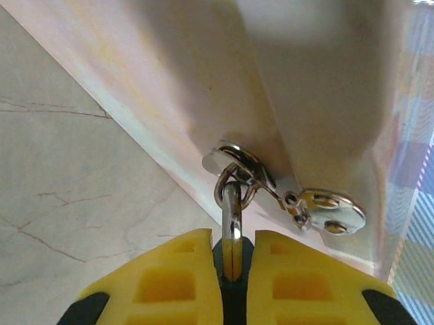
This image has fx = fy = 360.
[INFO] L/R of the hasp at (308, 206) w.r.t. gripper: right
